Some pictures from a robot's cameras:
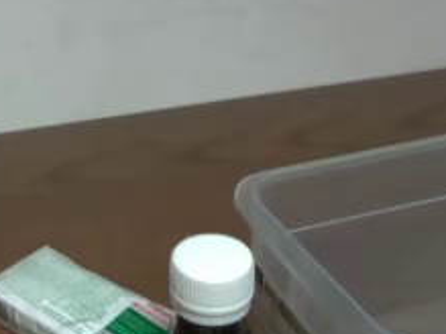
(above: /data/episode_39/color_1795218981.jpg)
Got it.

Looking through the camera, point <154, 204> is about 49 centimetres away.
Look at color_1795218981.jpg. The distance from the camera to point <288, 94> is 68 centimetres.
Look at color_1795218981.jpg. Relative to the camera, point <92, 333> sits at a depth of 32 centimetres.
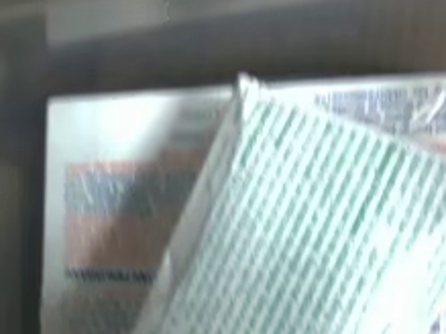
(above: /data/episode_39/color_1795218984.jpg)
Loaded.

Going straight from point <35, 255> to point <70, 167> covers 4 centimetres.
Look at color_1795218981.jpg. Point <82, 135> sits 59 centimetres from the camera.
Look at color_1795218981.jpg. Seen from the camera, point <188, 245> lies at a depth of 24 centimetres.
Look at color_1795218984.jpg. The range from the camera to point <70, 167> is 16 centimetres.
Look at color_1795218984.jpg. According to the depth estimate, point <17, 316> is 19 centimetres from the camera.
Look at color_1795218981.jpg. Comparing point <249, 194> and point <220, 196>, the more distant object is point <220, 196>.
